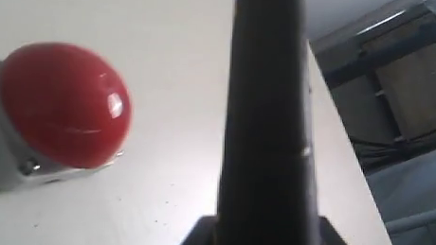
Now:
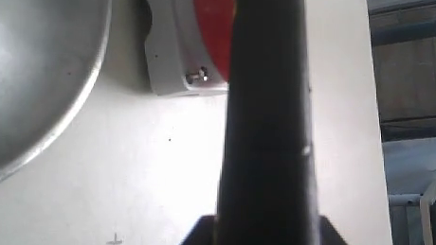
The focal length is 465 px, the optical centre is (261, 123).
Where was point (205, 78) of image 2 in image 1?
[36, 167]
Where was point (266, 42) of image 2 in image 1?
moved
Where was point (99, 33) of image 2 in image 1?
out of view
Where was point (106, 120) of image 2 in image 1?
out of view
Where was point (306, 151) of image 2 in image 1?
moved
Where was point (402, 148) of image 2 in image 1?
[425, 162]
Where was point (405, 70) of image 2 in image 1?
[418, 84]
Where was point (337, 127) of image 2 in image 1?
hidden
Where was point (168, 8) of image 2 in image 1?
out of view
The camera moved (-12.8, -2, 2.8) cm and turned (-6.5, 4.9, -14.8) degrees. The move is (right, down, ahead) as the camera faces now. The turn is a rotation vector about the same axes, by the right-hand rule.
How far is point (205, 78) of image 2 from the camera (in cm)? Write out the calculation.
Match in image 1: (36, 167)
Lens distortion: small
Without the rotation = (36, 167) rotated by (6.5, -4.9, 14.8) degrees = (-13, 48)
Shift in x = -13 - 205 = -218 px
Pixels from centre = -13 - 261 = -274 px
Depth = (focal length × move right - pixels from centre × move ahead) / shift = (465 × (-12.8) - (-274) × 2.8) / (-218) = (-5952 - (-767.2)) / (-218) = -5184.8 / (-218) = 23.8 cm
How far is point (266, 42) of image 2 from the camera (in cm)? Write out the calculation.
Match in image 1: it moved, so can't triangulate
Depth ≈ 9.6 cm
